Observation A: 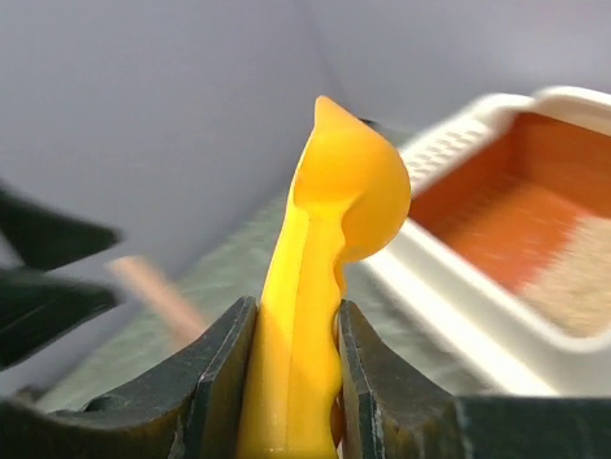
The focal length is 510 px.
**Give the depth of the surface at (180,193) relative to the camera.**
32.7 inches

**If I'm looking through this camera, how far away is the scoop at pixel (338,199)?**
7.3 inches

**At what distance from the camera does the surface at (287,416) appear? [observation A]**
4.2 inches

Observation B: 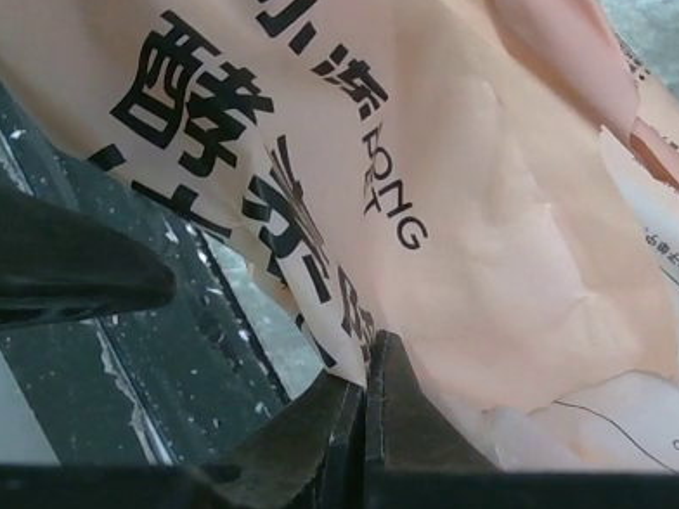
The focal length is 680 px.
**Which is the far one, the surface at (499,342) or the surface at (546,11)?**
The surface at (499,342)

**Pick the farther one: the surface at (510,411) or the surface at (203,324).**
The surface at (203,324)

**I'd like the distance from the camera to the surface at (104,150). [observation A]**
29.3 inches

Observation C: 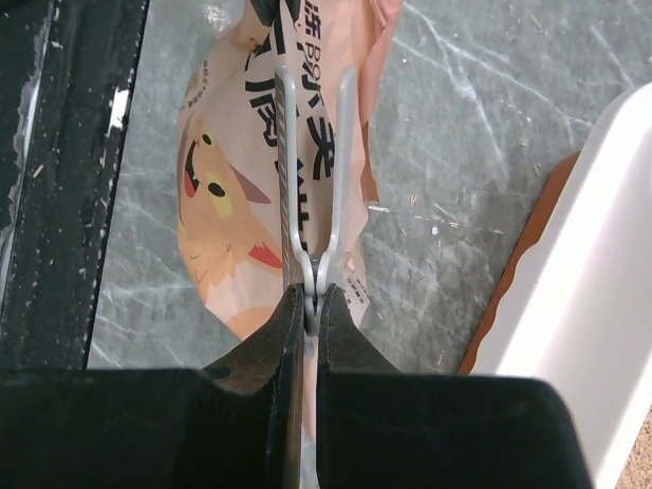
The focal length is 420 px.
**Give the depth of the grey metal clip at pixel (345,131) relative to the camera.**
5.2 inches

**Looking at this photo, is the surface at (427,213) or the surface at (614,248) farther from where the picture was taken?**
The surface at (427,213)

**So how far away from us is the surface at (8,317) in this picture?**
12.1 inches

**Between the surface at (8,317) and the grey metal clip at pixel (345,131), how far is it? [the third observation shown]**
12.3 inches

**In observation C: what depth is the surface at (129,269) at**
12.5 inches

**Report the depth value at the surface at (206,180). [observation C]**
8.1 inches

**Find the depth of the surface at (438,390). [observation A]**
3.3 inches

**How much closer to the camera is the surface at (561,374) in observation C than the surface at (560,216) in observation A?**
14.6 inches

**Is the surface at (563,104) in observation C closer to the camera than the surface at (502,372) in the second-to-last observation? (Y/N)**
N

